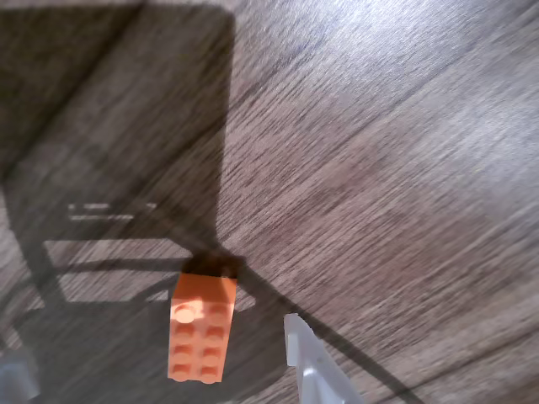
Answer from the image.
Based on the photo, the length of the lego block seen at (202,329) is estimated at 3.5 centimetres.
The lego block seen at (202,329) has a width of 1.7 centimetres.
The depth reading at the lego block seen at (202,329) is 8.7 centimetres.
